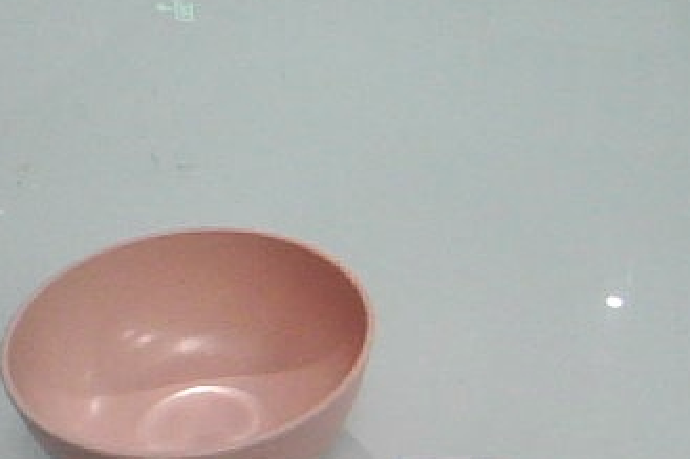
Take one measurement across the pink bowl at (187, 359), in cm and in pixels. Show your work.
True size ≈ 13.1 cm
Edges: (37, 435), (358, 286)
Apparent size = sqrt((358 - 37)^2 + (435 - 286)^2) = 354 px
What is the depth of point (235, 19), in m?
0.792
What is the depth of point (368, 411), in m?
0.432
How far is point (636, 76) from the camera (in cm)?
70.7
